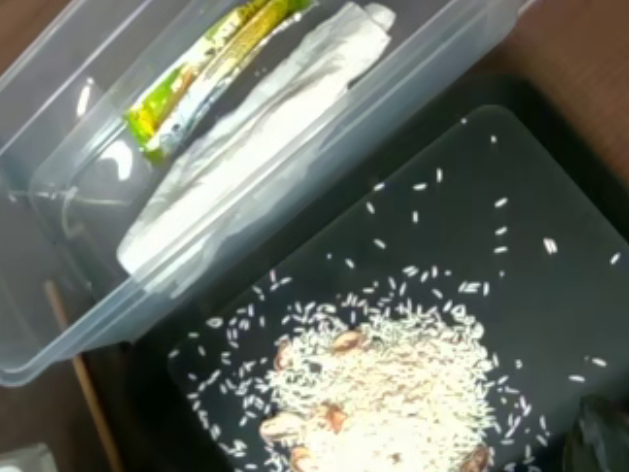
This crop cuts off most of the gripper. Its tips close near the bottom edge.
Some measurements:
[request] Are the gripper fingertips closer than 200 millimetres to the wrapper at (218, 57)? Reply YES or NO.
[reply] NO
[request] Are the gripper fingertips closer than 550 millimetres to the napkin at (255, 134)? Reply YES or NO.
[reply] YES
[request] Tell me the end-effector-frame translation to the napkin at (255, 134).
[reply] 2 millimetres right, 30 millimetres down and 259 millimetres forward
